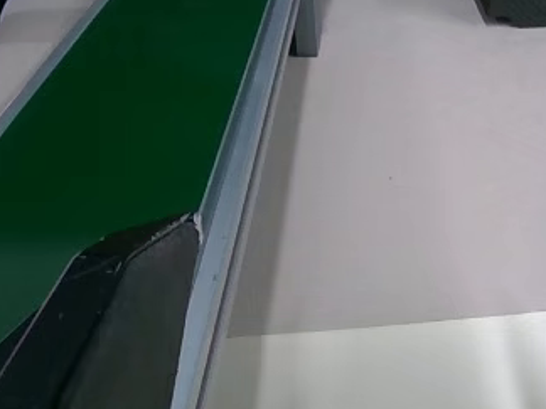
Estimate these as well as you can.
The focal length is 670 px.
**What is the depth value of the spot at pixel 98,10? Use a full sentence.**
The spot at pixel 98,10 is at a depth of 0.360 meters.

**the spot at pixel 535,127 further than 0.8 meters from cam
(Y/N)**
N

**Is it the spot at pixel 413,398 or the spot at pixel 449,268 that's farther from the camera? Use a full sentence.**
Out of the spot at pixel 413,398 and the spot at pixel 449,268, the one further from the camera is the spot at pixel 449,268.

